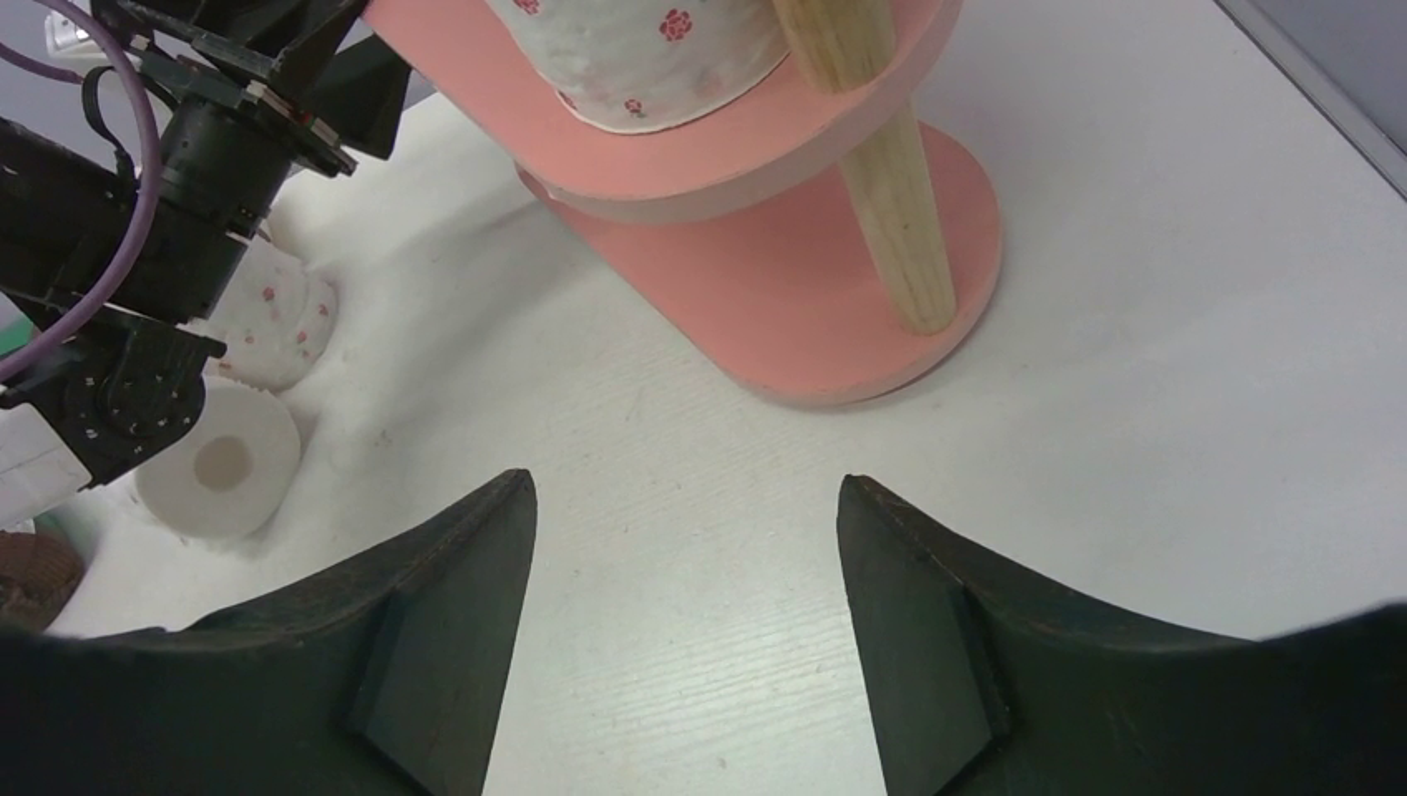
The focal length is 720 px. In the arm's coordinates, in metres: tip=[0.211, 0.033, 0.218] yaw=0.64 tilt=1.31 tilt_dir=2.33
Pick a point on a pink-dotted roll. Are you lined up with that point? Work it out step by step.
Pink-dotted roll: pixel (639, 42)
Going straight down, the gripper lands at: (878, 612)
Offset right in the image ≈ -0.015 m
Offset up in the image ≈ 0.134 m
Image right, in the arm's axes = (cos(yaw), sin(yaw)) = (cos(0.64), sin(0.64)) = (0.802, 0.597)
Image up, in the arm's axes = (-sin(yaw), cos(yaw)) = (-0.597, 0.802)
Move = offset right * image right + offset up * image up = -0.015 * (0.802, 0.597) + 0.134 * (-0.597, 0.802) = (-0.092, 0.099) m
Goal = tip + move = (0.211, 0.033) + (-0.092, 0.099) = (0.119, 0.132) m
Length of the move = sqrt((-0.092)^2 + 0.099^2) = 0.135 m
Lined up (within 0.02 m)? 0.135 >= 0.02, so no
